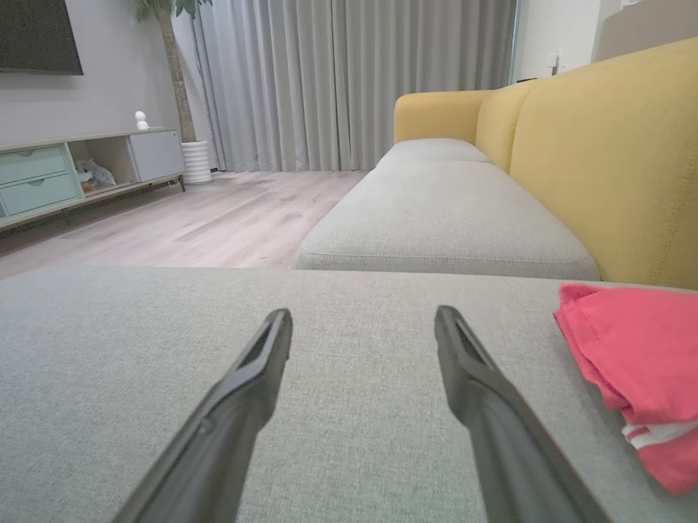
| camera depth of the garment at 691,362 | 0.191 m |
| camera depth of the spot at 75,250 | 1.784 m |
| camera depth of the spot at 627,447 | 0.197 m |
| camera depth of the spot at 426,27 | 3.149 m |
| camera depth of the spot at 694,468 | 0.159 m |
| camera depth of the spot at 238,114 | 3.745 m |
